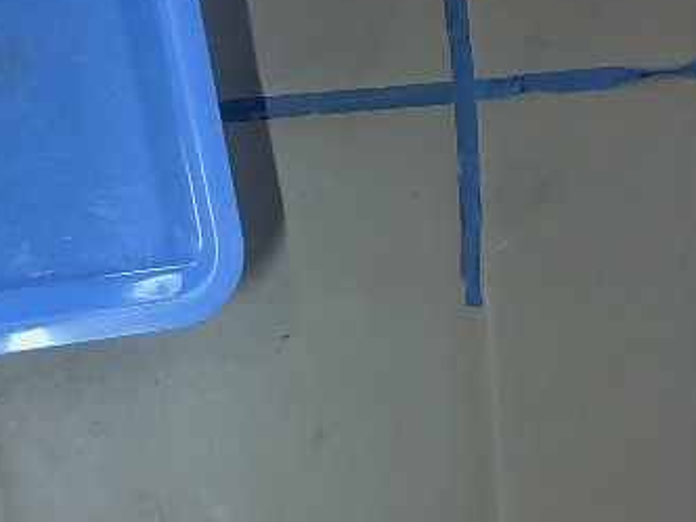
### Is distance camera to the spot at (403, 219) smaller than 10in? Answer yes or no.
No

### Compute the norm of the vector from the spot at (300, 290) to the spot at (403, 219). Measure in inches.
2.3in

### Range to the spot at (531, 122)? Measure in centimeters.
44.1cm

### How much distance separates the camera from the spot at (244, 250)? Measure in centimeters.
46.4cm

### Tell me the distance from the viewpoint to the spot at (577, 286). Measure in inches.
17.9in

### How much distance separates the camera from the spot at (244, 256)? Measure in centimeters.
46.4cm

